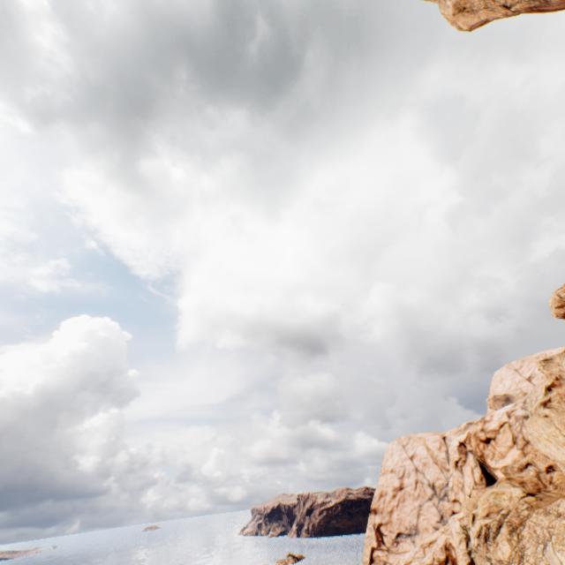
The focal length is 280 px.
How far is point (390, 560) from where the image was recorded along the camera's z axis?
66.6 m

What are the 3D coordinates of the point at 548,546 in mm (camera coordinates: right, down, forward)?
(29370, 29175, 31172)

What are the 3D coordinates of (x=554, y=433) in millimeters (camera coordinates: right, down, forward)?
(33833, 18808, 35094)

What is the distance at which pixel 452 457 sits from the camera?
6359 cm

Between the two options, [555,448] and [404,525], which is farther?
[404,525]

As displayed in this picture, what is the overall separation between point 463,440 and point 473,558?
101 ft

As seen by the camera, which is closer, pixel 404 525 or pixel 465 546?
pixel 465 546

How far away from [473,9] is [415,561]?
77725mm

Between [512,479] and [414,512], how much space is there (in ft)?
143

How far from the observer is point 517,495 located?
38281 mm

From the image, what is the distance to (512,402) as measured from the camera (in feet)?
223

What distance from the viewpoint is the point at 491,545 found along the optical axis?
117ft

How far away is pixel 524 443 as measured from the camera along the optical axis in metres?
48.3

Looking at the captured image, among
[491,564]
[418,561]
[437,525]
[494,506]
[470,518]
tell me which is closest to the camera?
[491,564]

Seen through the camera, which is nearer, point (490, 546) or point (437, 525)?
point (490, 546)

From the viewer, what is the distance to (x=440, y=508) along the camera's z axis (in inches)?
2741

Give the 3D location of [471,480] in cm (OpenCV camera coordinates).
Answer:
(3739, 3913, 5578)

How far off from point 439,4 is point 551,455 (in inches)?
1931

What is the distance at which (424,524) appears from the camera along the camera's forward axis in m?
69.6

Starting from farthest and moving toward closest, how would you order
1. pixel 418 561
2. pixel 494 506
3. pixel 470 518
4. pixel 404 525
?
1. pixel 404 525
2. pixel 418 561
3. pixel 470 518
4. pixel 494 506

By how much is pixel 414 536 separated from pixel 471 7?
97.9m

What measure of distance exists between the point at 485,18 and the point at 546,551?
49.8 metres

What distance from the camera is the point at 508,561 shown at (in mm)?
32812
